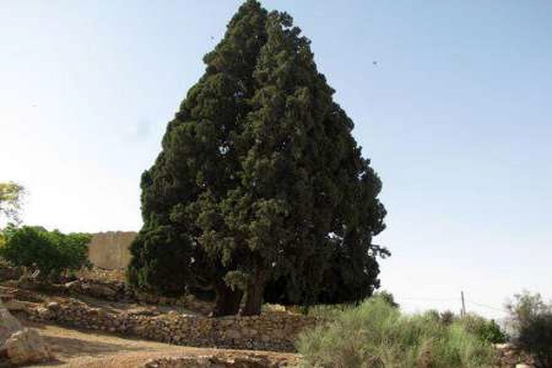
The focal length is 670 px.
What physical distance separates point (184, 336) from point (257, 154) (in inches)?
222

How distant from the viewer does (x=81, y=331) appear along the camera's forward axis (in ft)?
59.9

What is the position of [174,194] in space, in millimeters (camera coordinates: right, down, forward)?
(-3269, 332, 21547)

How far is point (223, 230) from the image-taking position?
1961cm

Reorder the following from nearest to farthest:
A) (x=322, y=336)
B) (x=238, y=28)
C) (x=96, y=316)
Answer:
(x=322, y=336), (x=96, y=316), (x=238, y=28)

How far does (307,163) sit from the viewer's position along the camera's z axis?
65.5 ft

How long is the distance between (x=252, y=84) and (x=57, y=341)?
34.7ft

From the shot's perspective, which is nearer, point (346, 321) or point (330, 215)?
point (346, 321)

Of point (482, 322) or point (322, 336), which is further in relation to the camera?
point (482, 322)

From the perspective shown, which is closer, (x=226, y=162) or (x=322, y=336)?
(x=322, y=336)

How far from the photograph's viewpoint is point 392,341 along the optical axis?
13.5 metres

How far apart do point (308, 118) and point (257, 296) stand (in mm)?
5462

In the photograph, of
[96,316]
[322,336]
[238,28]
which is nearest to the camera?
[322,336]

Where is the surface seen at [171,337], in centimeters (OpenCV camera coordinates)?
(-292, 430, 1877)

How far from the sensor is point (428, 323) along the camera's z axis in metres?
14.5

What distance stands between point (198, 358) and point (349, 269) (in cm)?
795

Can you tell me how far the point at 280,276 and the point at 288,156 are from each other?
11.9 feet

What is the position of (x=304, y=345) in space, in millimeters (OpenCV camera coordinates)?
(592, 3322, 13836)

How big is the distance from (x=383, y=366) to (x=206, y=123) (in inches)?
428

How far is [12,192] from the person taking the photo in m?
27.0

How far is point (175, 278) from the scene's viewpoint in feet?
66.8

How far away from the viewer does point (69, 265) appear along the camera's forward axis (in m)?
23.5

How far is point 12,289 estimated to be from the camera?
21297 mm
